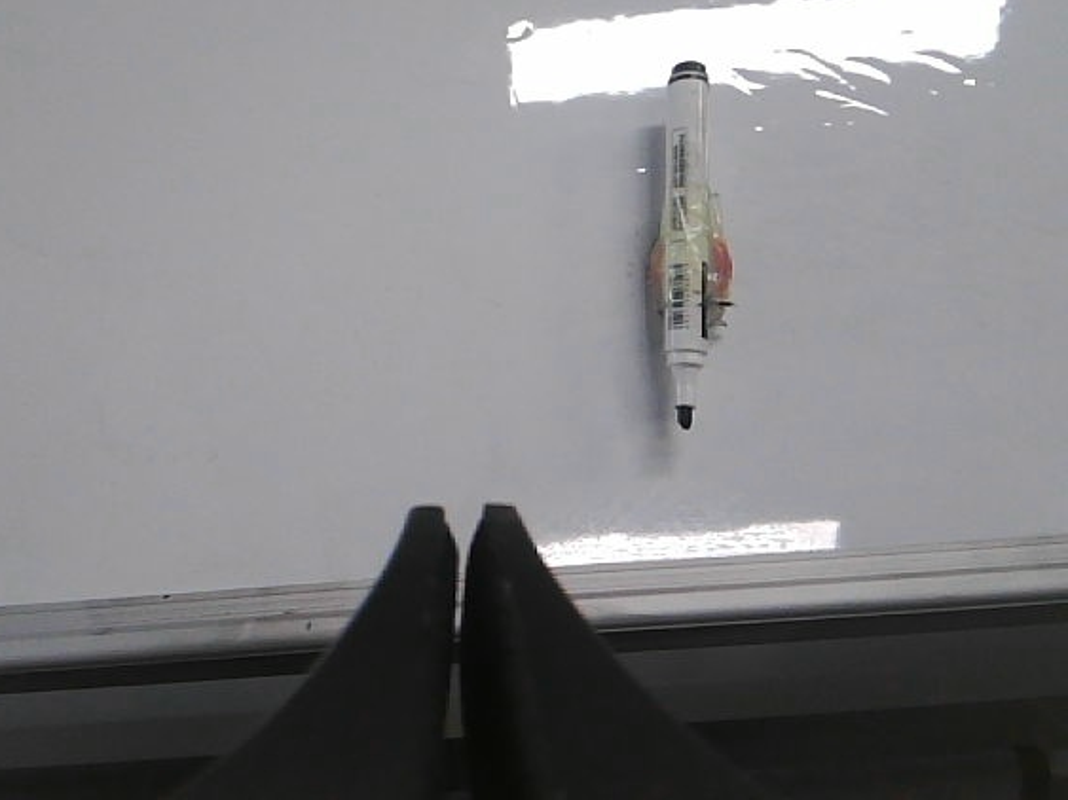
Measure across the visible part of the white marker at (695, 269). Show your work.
Physical span ≈ 13.0 cm
Endpoints: (695, 63), (695, 406)
Span in the image = 406 - 63 = 343 px
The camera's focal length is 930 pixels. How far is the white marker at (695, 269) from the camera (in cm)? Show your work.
Distance = focal length * physical span / span in the image = 930 * 13.0 / 343 = 35.2 cm
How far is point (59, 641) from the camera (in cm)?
31.2
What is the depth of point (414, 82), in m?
0.37
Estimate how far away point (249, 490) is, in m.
0.32
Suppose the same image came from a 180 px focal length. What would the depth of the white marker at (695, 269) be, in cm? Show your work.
Distance = focal length * physical span / span in the image = 180 * 13.0 / 343 = 6.8 cm
